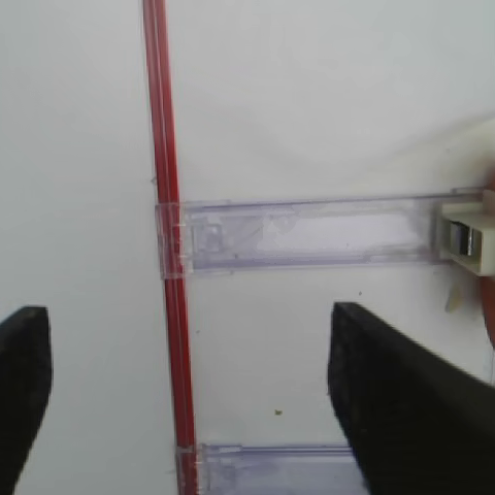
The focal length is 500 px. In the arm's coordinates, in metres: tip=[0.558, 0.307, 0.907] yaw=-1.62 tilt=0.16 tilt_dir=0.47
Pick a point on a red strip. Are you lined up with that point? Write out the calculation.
Red strip: at (182, 368)
Spot straight below the gripper: (208, 216)
Gap right in the picture ≈ -0.014 m
Gap up in the picture ≈ -0.085 m
Picture right, in the arm's axes = (cos(yaw), sin(yaw)) = (cos(-1.62), sin(-1.62)) = (-0.049, -0.999)
Picture up, in the arm's axes = (-sin(yaw), cos(yaw)) = (0.999, -0.049)
Move = gap right * picture right + gap up * picture up = -0.014 * (-0.049, -0.999) + (-0.085) * (0.999, -0.049) = (-0.084, 0.018) m
Goal = tip + move = (0.558, 0.307) + (-0.084, 0.018) = (0.474, 0.325) m
Distance to move = sqrt((-0.084)^2 + 0.018^2) = 0.086 m
Lined up (within 0.02 m)? 0.086 >= 0.02, so no
